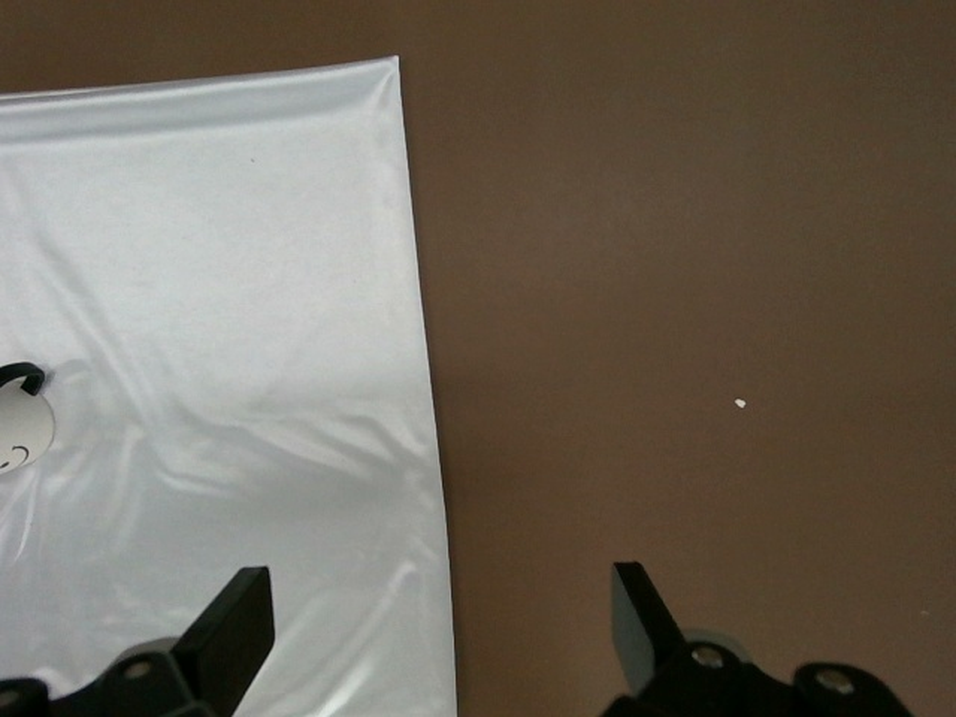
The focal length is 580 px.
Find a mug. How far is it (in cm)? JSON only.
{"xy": [18, 430], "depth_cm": 54.7}
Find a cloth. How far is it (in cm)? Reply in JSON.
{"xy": [211, 269], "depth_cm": 56.1}
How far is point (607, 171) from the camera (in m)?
0.540
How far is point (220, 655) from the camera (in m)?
0.119
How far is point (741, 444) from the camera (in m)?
0.568
